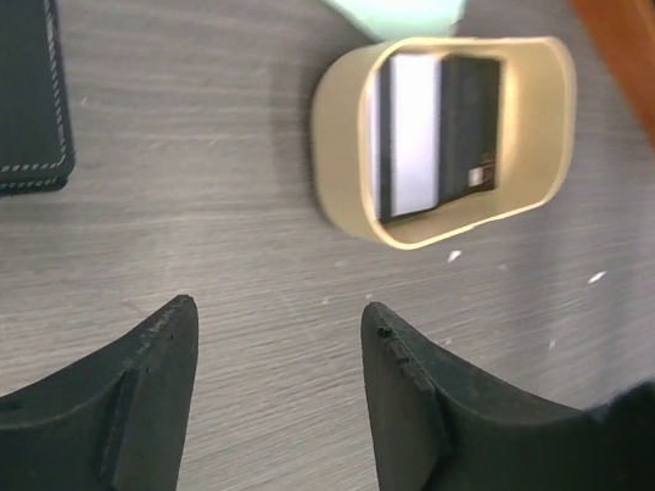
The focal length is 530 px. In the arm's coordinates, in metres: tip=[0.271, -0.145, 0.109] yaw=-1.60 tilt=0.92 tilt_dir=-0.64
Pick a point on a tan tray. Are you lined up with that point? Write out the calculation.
Tan tray: at (538, 77)
Where the gripper would land, going straight down: (142, 255)
Gap right in the image ≈ 0.261 m
Gap up in the image ≈ 0.094 m
Image right, in the arm's axes = (cos(yaw), sin(yaw)) = (cos(-1.60), sin(-1.60)) = (-0.029, -1.000)
Image up, in the arm's axes = (-sin(yaw), cos(yaw)) = (1.000, -0.029)
Move = gap right × image right + gap up × image up = 0.261 × (-0.029, -1.000) + 0.094 × (1.000, -0.029) = (0.086, -0.264) m
Goal = tip + move = (0.271, -0.145) + (0.086, -0.264) = (0.357, -0.409) m
Length of the move = √(0.086² + (-0.264)²) = 0.278 m
Lined up (within 0.02 m)? 0.278 ≥ 0.02, so no
